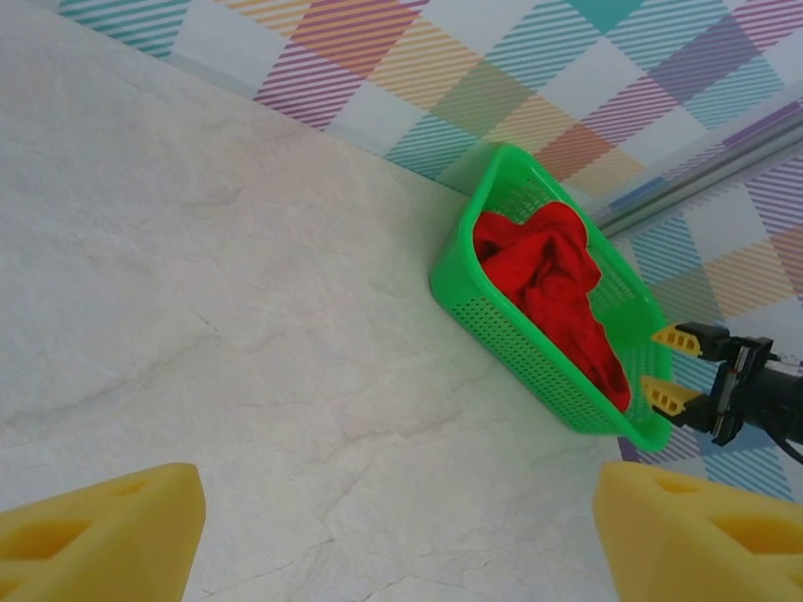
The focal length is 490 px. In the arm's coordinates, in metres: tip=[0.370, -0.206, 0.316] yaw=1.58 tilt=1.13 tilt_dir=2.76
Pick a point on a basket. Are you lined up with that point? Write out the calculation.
Basket: pixel (502, 326)
Going straight down, the gripper lands at: (84, 562)
Offset right in the image ≈ 0.317 m
Offset up in the image ≈ 0.228 m
Image right, in the arm's axes = (cos(yaw), sin(yaw)) = (cos(1.58), sin(1.58)) = (-0.009, 1.000)
Image up, in the arm's axes = (-sin(yaw), cos(yaw)) = (-1.000, -0.009)
Move = offset right × image right + offset up × image up = 0.317 × (-0.009, 1.000) + 0.228 × (-1.000, -0.009) = (-0.231, 0.315) m
Target = tip + move = (0.370, -0.206) + (-0.231, 0.315) = (0.139, 0.109) m
Length of the move = √((-0.231)² + 0.315²) = 0.391 m
Lined up (within 0.02 m)? 0.391 ≥ 0.02, so no
